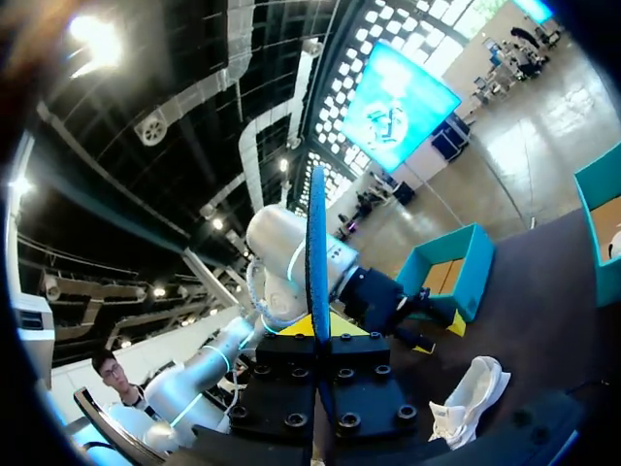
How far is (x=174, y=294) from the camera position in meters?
6.193

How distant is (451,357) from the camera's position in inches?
16.59

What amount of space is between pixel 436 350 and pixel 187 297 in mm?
8600

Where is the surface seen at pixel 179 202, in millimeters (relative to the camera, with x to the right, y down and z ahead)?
(-4344, -1090, 4936)

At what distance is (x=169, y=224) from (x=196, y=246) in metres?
1.365

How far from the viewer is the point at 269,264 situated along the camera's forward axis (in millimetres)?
332

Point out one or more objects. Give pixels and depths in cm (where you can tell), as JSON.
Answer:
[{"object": "insole", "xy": [318, 244], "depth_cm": 8.8}, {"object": "sneaker", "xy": [470, 393]}]

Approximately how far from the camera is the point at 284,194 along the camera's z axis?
7.951 meters

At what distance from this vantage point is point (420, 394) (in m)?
0.400

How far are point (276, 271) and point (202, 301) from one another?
8.296 meters

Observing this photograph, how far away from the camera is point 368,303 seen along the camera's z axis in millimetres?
261

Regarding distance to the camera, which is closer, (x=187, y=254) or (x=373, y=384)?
(x=373, y=384)

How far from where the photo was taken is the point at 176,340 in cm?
343.6

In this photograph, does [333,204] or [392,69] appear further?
[333,204]

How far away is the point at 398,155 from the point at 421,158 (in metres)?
4.339

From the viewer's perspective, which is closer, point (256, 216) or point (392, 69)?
point (256, 216)

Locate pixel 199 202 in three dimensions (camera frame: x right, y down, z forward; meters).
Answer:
(-4.019, -1.173, 5.642)

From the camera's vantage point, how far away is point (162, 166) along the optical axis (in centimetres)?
377.7
